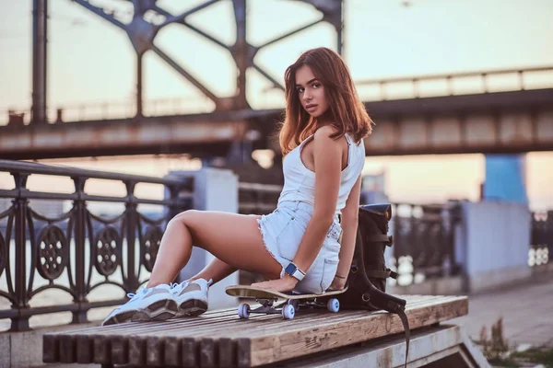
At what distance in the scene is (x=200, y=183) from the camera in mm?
8727

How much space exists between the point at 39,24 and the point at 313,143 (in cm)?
5622

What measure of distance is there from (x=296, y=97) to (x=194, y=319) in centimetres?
118

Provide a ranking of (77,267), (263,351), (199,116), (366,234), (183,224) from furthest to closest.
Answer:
(199,116), (77,267), (366,234), (183,224), (263,351)

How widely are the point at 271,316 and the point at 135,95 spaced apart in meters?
49.2

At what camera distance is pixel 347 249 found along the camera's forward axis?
14.1 ft

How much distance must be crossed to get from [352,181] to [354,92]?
1.33 ft

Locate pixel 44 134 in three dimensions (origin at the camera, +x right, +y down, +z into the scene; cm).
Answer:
(-1341, -285, 5362)

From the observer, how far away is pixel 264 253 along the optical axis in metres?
4.01

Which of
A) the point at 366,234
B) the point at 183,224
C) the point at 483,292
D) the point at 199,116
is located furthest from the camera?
the point at 199,116

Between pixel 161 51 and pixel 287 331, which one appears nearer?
pixel 287 331

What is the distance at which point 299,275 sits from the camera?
387cm

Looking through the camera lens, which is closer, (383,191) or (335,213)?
(335,213)

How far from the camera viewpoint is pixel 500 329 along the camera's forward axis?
25.3 feet

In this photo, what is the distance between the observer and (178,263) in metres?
3.82

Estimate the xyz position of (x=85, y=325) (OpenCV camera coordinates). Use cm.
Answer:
(-142, 105, 688)

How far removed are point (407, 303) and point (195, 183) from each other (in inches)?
160

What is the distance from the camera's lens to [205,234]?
13.0ft

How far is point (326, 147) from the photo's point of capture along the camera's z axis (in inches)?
155

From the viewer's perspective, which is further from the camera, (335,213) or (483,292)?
(483,292)

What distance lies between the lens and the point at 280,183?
25.2 metres

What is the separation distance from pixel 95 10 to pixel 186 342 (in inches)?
2308

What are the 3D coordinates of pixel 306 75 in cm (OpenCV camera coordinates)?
(13, -48, 412)
